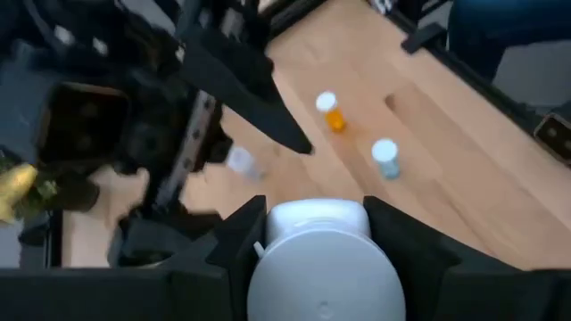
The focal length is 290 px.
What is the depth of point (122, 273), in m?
0.036
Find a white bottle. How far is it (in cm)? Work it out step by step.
Location: (320, 259)
Edges: (258, 259), (388, 259)
Size in the image = 388 - 258 = 130 px
True size ≈ 3.1 cm
Distance from the camera = focal length × true size / size in the image = 290 × 3.1 / 130 = 6.9 cm
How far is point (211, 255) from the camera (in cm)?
6.4
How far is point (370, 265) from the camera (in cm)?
6.9
